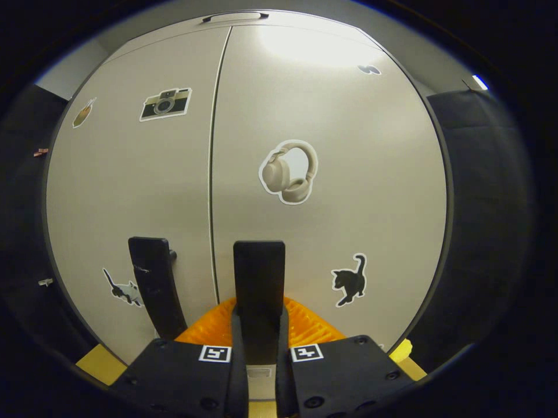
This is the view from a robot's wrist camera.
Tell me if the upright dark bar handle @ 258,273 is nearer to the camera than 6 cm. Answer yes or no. no
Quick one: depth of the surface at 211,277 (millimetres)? roughly 132 mm
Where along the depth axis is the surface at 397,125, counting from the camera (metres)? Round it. roughly 0.15 m
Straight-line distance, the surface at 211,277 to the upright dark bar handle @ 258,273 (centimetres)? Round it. roughly 5 cm
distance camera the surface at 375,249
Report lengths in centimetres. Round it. roughly 15 cm
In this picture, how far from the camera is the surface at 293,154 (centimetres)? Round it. roughly 14 cm
